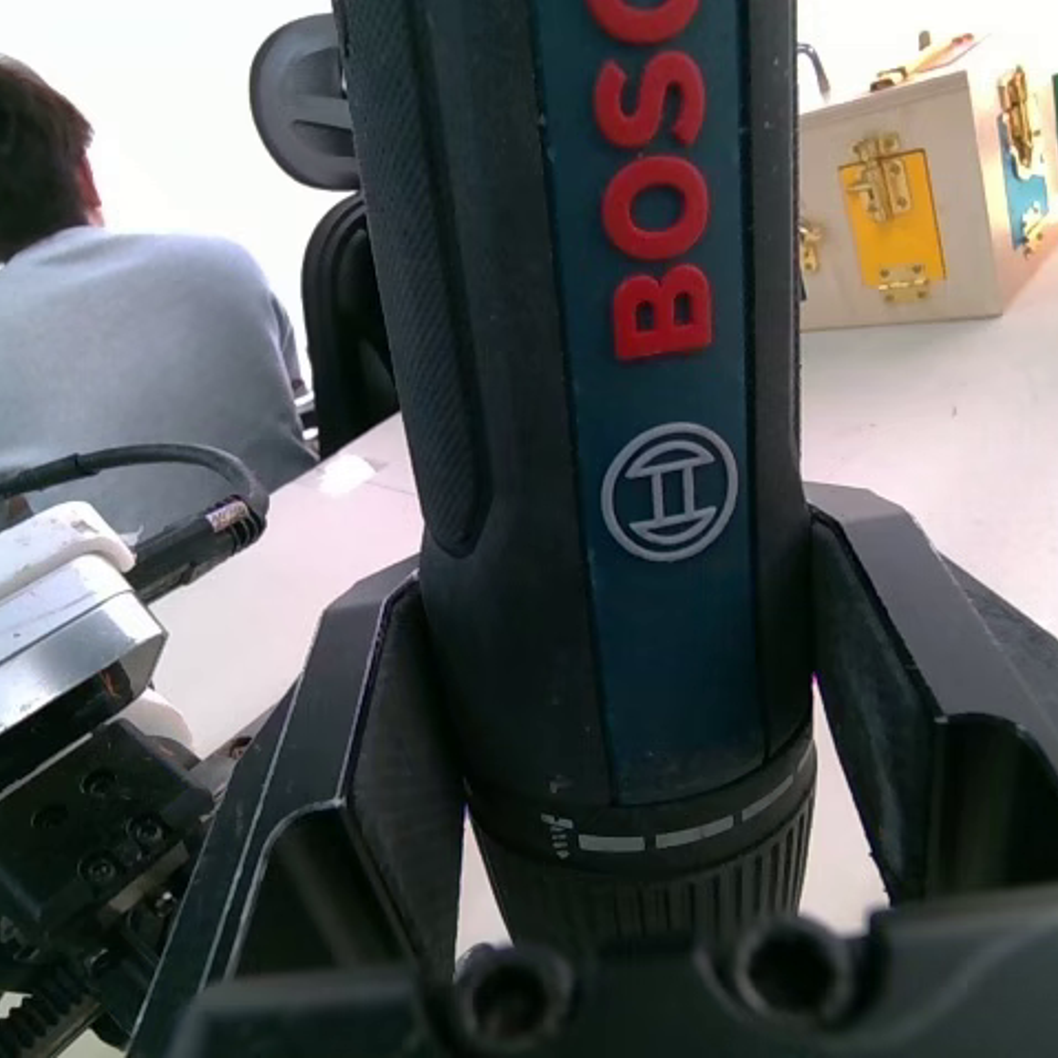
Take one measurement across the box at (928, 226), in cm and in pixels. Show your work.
True span ≈ 13.3 cm
Edge pixels: (917, 70), (936, 319)
Span in the image = sqrt((936 - 917)^2 + (319 - 70)^2) = 250 px
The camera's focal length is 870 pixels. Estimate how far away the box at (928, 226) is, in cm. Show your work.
Depth = focal length * true span / span in the image = 870 * 13.3 / 250 = 46.3 cm
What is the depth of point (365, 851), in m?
0.062
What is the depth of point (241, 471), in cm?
19.2
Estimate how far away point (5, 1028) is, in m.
0.170
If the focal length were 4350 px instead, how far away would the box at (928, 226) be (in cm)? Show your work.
Depth = focal length * true span / span in the image = 4350 * 13.3 / 250 = 231.4 cm
